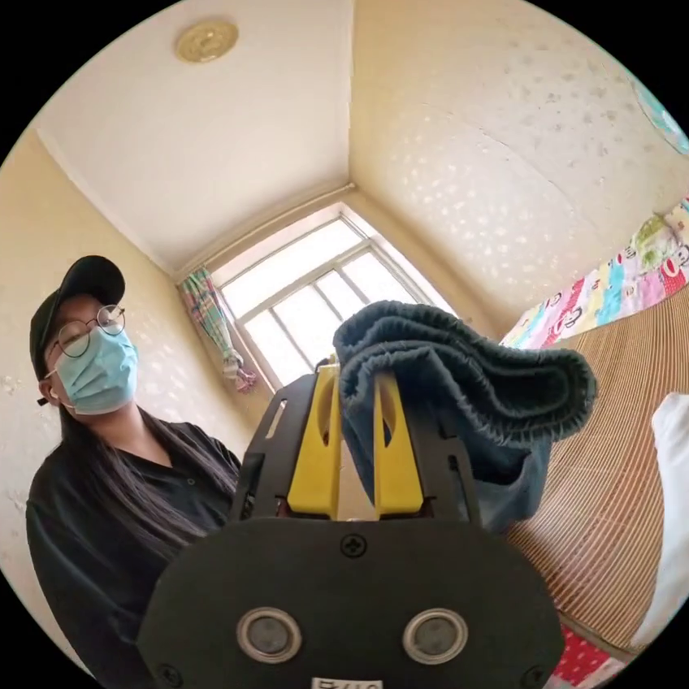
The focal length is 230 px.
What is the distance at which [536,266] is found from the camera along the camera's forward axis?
1101 mm

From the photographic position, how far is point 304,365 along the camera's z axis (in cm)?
180.4

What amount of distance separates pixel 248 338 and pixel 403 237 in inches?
65.05

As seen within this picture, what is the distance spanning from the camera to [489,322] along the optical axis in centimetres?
169.3

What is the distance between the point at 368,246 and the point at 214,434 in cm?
204.0

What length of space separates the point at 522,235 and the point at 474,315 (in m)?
0.791

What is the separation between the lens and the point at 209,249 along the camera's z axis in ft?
5.983

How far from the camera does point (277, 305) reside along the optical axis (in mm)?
1978

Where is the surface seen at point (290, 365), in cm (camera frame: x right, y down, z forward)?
(-44.0, 16.2, 180.5)

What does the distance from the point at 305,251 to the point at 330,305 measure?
0.682 m

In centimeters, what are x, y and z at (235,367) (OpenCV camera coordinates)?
(-78.8, 15.2, 152.3)

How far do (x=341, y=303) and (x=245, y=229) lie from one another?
1163 millimetres

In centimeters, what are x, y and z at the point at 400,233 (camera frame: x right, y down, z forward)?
(51.0, -104.9, 197.3)

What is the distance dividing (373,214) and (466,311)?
1.285 metres

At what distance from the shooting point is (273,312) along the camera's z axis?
1942 mm

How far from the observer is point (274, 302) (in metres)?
1.965

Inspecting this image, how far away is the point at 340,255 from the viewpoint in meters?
2.111

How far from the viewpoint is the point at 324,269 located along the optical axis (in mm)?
2071
